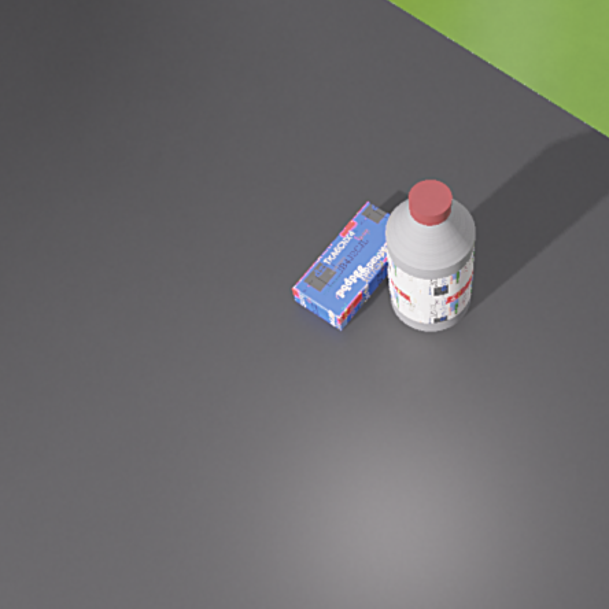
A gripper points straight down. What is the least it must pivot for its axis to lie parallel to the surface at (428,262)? About 33 deg
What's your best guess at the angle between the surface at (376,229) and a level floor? About 0 deg
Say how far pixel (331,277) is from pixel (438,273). About 11.8 cm
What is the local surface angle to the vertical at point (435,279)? About 0 deg
